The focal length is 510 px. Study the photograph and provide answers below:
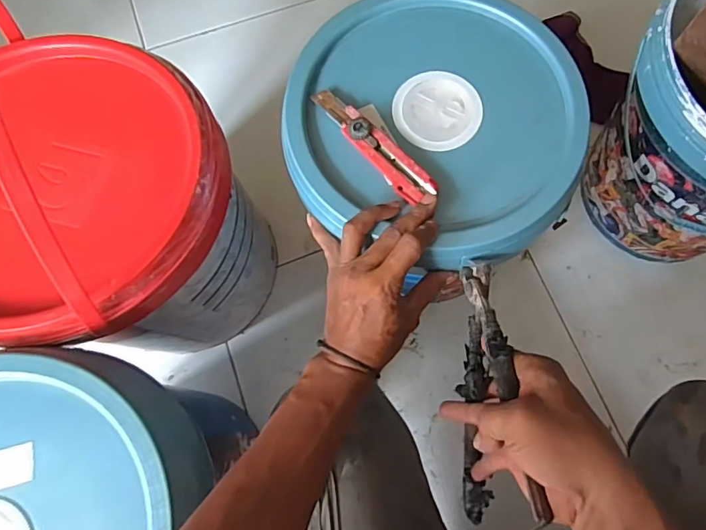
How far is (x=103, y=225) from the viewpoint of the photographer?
0.52 m

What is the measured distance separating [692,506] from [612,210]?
0.42m

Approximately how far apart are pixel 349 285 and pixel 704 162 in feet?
1.28

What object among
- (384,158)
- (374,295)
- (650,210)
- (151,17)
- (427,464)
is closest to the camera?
(374,295)

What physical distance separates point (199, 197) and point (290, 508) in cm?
28.1

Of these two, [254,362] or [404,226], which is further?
[254,362]

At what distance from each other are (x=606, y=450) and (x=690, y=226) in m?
0.43

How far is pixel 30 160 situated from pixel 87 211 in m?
0.07

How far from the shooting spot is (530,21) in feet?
1.65

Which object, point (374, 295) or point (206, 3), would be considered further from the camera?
point (206, 3)

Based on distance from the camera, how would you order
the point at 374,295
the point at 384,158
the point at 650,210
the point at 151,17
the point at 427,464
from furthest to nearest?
the point at 151,17 > the point at 427,464 > the point at 650,210 > the point at 384,158 > the point at 374,295

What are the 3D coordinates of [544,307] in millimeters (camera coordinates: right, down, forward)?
(308, 66, 789)

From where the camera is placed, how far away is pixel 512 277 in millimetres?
811

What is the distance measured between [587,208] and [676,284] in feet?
0.61

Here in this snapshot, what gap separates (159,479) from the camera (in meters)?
0.43

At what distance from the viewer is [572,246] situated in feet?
2.65

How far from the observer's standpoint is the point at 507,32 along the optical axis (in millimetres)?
508

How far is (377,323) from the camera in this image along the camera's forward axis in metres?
0.43

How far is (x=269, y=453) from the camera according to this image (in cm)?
39.8

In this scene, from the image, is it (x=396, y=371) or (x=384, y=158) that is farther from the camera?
(x=396, y=371)

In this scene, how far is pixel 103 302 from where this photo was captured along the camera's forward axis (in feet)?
1.55

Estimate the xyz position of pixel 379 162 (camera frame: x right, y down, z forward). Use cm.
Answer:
(2.7, -9.9, 48.4)

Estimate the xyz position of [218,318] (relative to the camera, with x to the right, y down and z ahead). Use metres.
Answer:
(-0.172, 0.066, 0.717)
